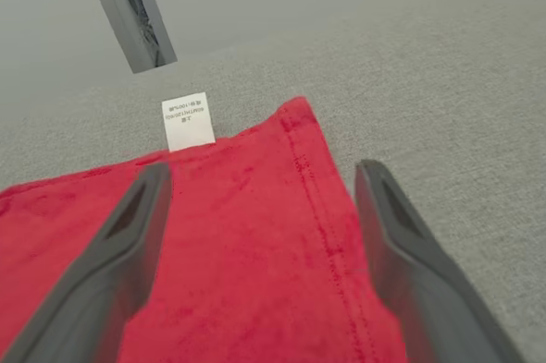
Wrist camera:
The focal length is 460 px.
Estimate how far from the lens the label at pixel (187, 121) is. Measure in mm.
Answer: Approx. 245 millimeters.
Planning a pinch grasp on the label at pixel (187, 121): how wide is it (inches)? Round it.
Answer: Approx. 1 inch.
